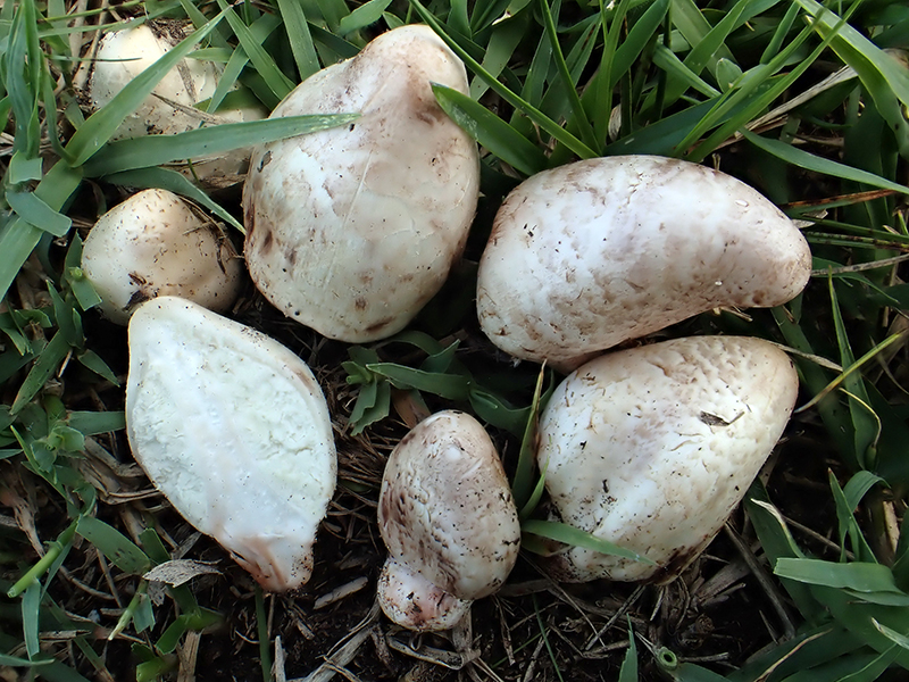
- Jaw opening for the mushroom cap at (627, 256)? A rough figure will do.
- 1 inch
- Jaw opening for the brown-stained mushroom at (444, 522)? A rough figure will do.
- 1 inch
- Say the depth of the brown-stained mushroom at (444, 522).
A: 11 inches B: 8 inches C: 4 inches D: 6 inches
- D: 6 inches
- Would a ruler show the mushroom with brown spots at (661, 448) as wider than 0.7 inches?
A: No B: Yes
- B: Yes
- Tell me the distance between the camera and the mushroom cap at (627, 256).
A: 3 inches B: 5 inches
- B: 5 inches
